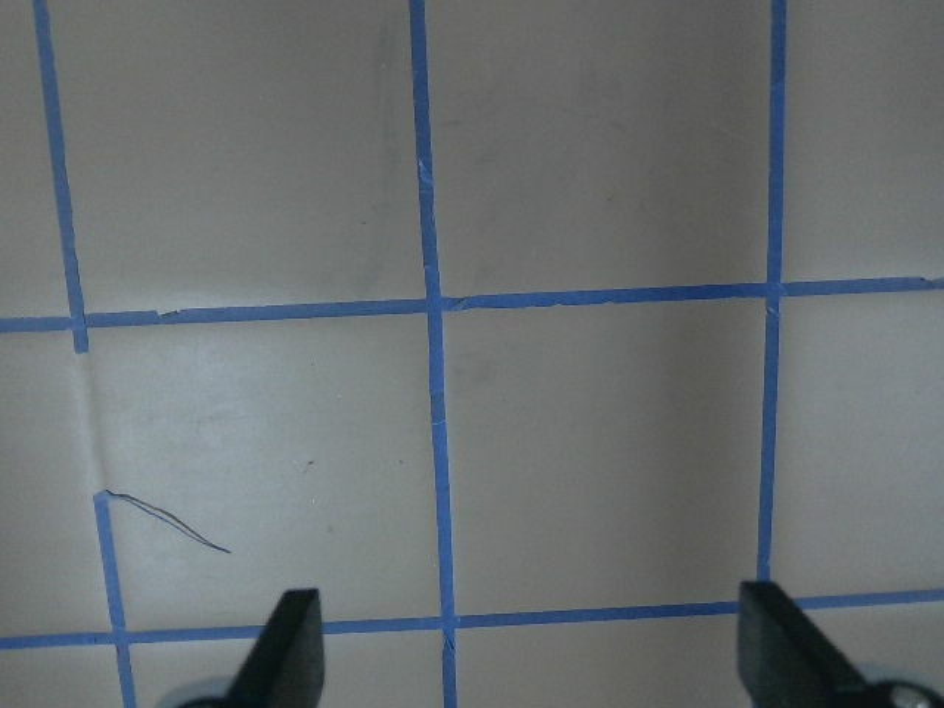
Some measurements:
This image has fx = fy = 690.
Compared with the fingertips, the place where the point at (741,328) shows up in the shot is higher.
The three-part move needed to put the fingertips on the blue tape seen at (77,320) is 29 centimeters left, 5 centimeters up and 32 centimeters forward.
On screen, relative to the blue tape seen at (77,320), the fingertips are lower.
